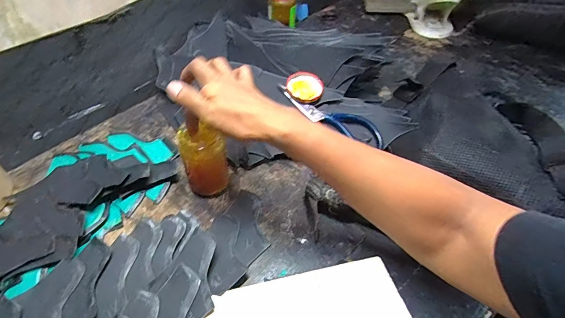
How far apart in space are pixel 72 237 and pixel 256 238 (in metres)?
0.237

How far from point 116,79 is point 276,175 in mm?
370

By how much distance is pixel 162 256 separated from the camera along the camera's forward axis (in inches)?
15.86

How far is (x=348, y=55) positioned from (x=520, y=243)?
38.7 centimetres

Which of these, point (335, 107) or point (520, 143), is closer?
point (520, 143)

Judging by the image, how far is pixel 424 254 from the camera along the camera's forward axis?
1.147ft

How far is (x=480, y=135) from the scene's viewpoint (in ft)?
1.594

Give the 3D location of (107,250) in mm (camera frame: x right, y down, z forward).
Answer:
(-221, 115, 397)

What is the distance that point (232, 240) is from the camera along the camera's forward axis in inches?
16.88

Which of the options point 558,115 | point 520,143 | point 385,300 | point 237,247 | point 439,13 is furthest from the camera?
point 439,13

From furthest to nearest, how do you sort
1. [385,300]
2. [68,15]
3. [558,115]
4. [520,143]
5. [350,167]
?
1. [558,115]
2. [68,15]
3. [520,143]
4. [385,300]
5. [350,167]

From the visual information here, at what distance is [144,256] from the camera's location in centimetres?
39.8

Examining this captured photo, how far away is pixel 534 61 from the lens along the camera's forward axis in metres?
0.757

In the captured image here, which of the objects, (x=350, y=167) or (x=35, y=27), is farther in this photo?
(x=35, y=27)

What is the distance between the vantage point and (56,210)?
0.428m

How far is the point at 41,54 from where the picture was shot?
50.7 cm

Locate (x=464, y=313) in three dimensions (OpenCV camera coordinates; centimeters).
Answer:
(20.2, 17.4, 38.7)

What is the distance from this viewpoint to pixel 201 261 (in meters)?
0.382

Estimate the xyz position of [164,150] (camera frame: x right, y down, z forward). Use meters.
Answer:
(-0.200, -0.013, 0.547)

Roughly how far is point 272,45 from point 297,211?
1.042 ft

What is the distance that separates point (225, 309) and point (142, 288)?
4.11 inches

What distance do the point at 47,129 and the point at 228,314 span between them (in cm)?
48.5
